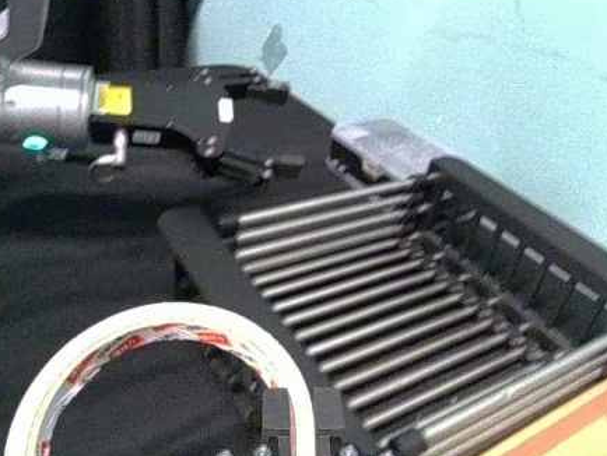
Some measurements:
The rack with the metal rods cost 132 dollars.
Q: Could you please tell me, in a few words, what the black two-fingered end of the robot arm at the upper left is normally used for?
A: Gripping and picking up objects
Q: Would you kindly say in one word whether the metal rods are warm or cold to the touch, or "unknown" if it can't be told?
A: Unknown
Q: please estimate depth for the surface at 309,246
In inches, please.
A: 17.7 inches.
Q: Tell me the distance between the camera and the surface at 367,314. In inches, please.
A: 16.4 inches.
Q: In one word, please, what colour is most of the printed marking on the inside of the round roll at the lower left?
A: Red
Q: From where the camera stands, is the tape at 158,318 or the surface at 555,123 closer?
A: The tape at 158,318.
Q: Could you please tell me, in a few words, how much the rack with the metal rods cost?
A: 132 dollars
